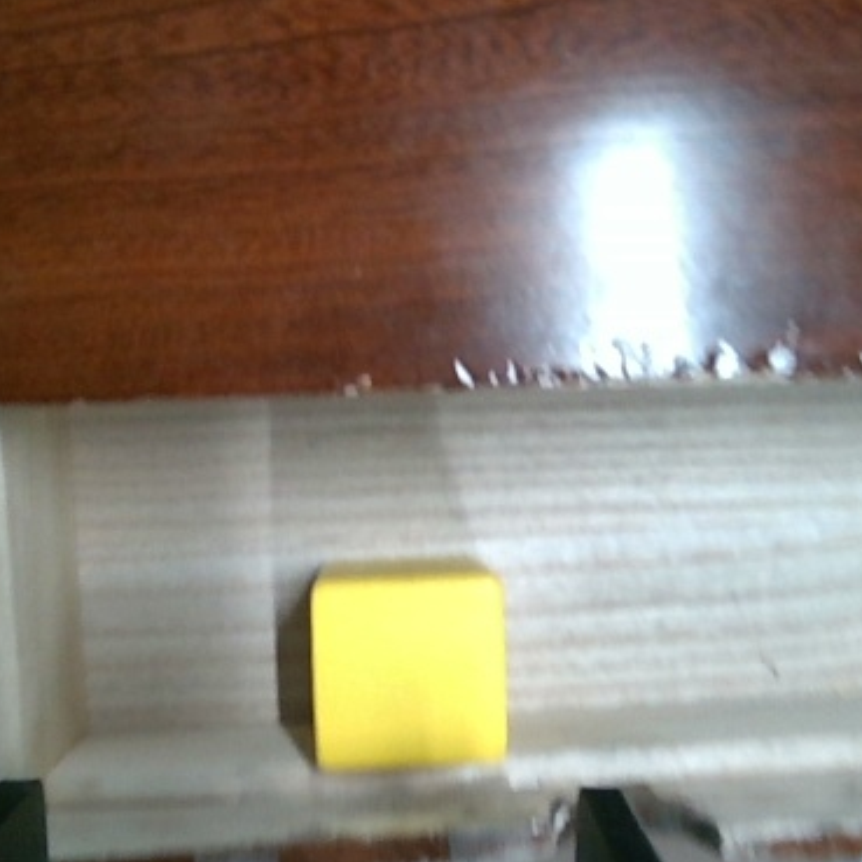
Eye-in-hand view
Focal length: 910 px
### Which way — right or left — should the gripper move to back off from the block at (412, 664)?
Left

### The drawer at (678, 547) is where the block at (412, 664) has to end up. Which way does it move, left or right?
Right

